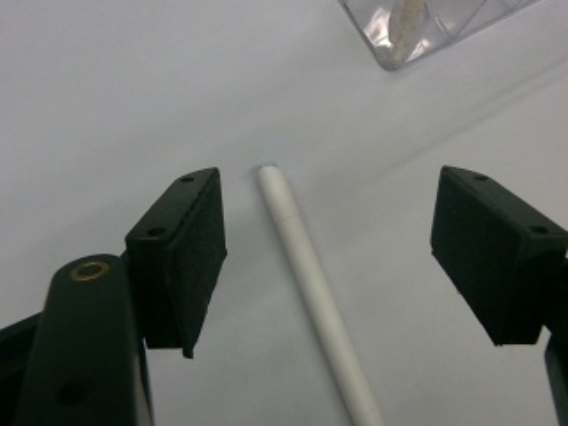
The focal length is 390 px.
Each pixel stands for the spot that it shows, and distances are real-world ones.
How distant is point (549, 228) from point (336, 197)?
0.401 ft

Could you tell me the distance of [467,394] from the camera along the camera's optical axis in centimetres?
17.7

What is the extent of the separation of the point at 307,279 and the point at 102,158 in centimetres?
11.5

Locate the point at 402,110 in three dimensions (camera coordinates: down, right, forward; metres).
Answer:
(-0.054, 0.063, 0.202)

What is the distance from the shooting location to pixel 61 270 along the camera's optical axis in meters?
0.075

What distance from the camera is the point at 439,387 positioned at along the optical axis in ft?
0.582

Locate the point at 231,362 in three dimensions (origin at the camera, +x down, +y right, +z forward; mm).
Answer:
(68, -24, 176)

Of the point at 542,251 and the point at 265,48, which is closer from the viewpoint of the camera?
the point at 542,251

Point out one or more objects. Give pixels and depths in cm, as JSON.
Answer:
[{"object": "pen", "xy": [309, 288], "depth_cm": 17.9}]

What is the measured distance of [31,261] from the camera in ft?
0.593

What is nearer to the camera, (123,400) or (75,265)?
(123,400)

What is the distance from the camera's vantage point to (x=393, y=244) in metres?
0.189

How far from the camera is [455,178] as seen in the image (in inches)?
3.84

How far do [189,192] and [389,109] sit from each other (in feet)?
0.468

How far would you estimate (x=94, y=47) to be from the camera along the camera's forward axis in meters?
0.201

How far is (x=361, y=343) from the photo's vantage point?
0.590ft

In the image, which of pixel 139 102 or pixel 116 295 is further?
pixel 139 102

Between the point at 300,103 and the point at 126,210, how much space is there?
0.101 metres
